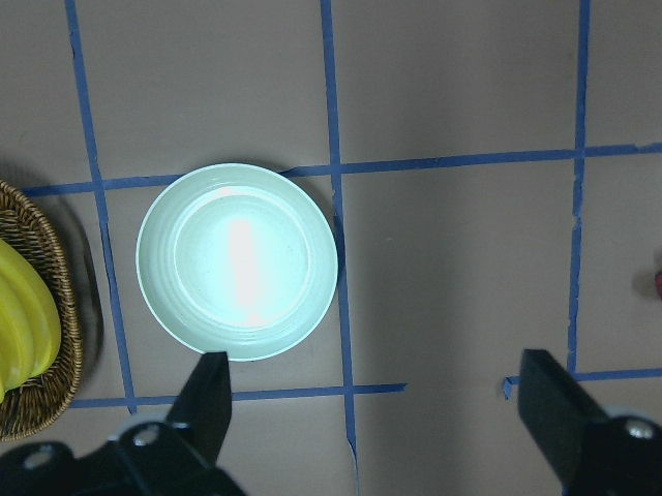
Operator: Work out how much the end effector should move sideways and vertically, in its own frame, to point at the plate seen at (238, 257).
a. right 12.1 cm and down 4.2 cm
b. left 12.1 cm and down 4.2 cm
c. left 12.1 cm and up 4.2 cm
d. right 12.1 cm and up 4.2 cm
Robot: b
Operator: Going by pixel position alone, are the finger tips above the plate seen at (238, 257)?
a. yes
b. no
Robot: b
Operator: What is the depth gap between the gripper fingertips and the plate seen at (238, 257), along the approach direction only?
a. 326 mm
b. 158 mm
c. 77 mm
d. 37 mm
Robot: a
